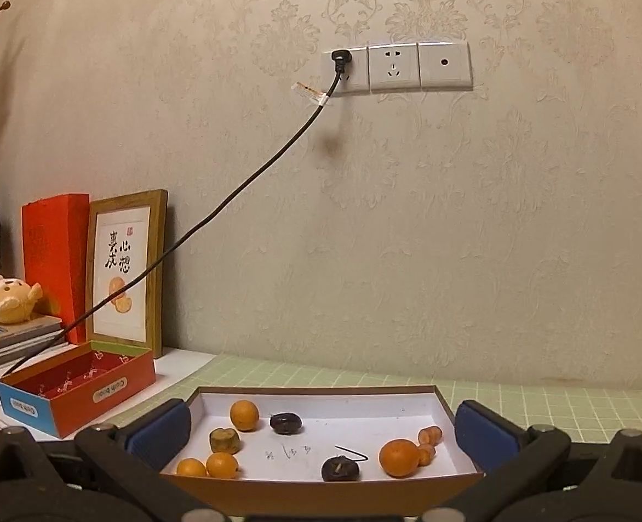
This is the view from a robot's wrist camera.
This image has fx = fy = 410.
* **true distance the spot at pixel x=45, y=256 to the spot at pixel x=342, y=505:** 93.5 cm
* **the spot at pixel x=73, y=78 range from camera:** 93.2 cm
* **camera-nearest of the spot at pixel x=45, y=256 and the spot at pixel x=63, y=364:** the spot at pixel x=63, y=364
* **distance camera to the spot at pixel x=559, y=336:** 58.7 cm
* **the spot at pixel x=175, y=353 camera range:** 80.7 cm
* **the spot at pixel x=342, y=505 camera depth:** 31.5 cm
